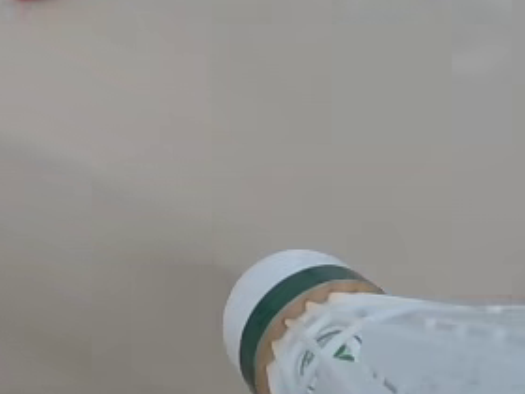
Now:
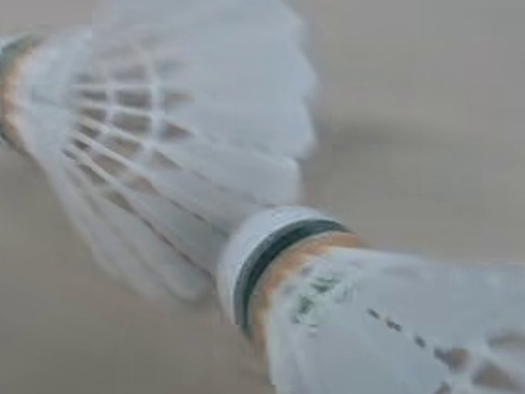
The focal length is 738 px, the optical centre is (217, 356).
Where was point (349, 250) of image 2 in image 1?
moved
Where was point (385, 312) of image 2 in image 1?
moved
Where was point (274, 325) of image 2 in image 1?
moved
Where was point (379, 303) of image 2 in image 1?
moved
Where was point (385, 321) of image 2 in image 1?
moved
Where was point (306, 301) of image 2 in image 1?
moved
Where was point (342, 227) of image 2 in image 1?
moved
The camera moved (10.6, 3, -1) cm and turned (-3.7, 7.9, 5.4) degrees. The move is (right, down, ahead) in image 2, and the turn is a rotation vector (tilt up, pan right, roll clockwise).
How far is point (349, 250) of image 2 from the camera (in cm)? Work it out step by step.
Same point in image 1: it moved, so can't triangulate
Estimated depth ≈ 12.2 cm
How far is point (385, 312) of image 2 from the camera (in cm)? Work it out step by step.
Same point in image 1: it moved, so can't triangulate
Estimated depth ≈ 10.8 cm
